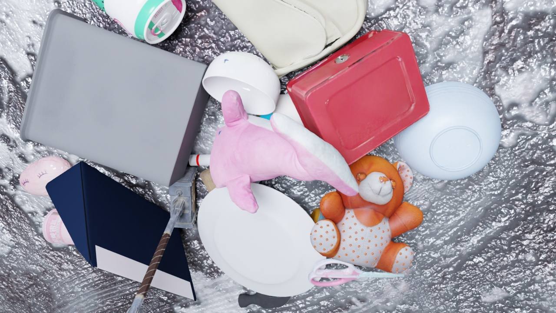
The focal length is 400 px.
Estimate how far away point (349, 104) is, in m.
0.487
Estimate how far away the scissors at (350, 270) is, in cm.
66.2
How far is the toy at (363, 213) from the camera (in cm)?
60.5
